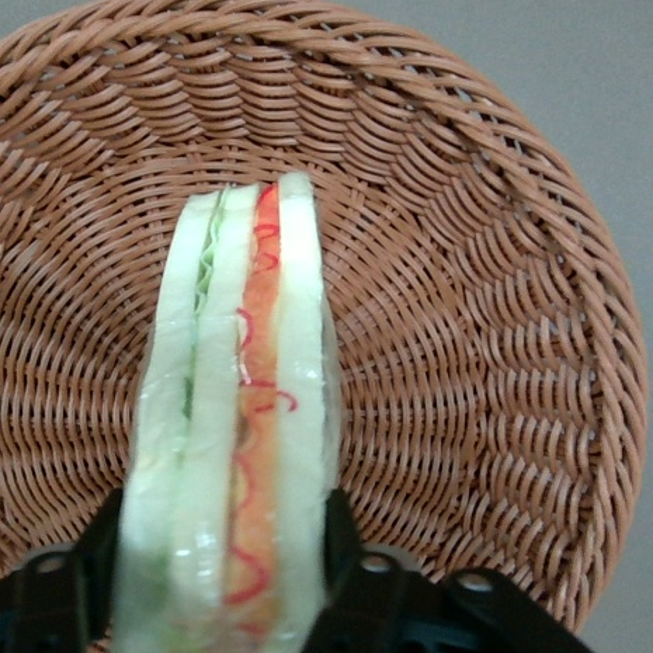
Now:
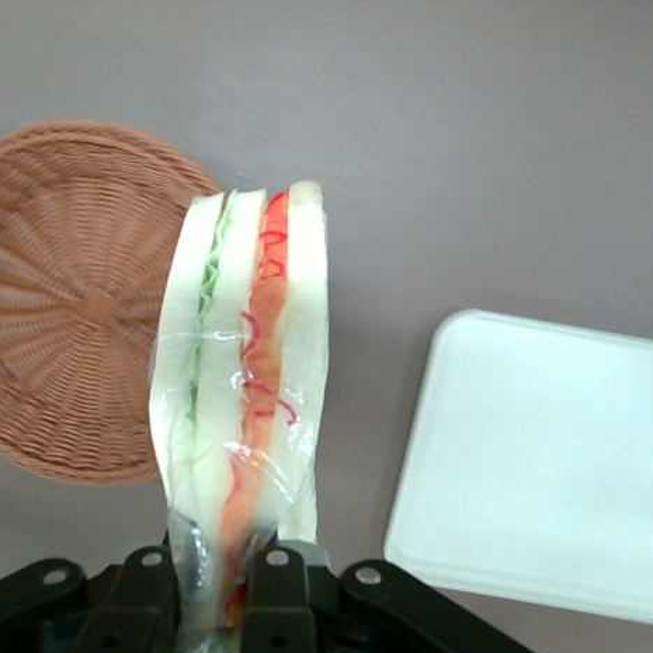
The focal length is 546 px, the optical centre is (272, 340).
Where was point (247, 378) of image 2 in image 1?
moved
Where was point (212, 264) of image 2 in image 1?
moved
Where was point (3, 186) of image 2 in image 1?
[85, 120]
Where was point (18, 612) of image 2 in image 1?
on the gripper
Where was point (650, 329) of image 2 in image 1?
out of view
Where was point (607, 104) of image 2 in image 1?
out of view
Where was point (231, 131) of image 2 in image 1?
[567, 120]
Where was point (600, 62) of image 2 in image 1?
out of view
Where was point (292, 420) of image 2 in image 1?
moved
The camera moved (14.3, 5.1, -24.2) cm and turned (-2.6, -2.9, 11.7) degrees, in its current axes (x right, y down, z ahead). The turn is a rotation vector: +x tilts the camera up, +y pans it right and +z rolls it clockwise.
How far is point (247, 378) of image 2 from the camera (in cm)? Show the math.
Match in image 1: it moved, so can't triangulate
Estimated depth ≈ 14.9 cm
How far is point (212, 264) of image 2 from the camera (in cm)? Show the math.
Match in image 1: it moved, so can't triangulate
Estimated depth ≈ 17.6 cm
